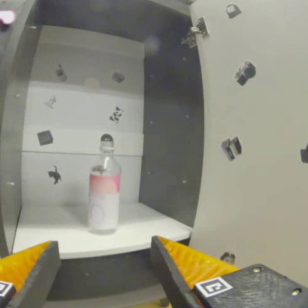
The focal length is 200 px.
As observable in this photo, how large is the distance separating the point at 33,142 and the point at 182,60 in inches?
18.76

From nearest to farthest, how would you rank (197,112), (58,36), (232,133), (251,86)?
1. (251,86)
2. (232,133)
3. (197,112)
4. (58,36)

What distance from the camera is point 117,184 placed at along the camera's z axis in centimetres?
37.8

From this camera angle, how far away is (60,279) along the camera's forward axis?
398 mm

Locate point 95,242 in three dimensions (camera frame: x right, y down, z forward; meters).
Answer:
(-0.100, 0.191, 0.331)

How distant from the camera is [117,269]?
19.79 inches

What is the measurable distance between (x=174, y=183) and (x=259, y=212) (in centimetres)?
25.1

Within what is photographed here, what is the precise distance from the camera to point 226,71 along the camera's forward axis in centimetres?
34.8

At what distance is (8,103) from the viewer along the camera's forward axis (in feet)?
0.68

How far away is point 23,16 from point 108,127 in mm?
441

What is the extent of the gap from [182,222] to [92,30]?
2.372 feet

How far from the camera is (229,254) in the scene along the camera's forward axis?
0.32 metres

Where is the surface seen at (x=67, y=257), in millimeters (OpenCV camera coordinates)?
(-130, 200, 269)

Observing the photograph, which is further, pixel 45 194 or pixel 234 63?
pixel 45 194

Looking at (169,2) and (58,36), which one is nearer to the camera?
(169,2)

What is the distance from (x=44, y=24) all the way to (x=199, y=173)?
2.270 ft

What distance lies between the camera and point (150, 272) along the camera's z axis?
49.8cm

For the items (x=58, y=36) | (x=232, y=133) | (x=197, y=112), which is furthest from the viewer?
(x=58, y=36)

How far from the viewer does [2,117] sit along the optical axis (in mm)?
185

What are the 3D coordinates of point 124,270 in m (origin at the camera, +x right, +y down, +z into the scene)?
(-0.063, 0.395, 0.500)

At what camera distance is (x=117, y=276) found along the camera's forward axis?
462mm

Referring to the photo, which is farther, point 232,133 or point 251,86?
point 232,133

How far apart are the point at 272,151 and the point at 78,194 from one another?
0.51 meters
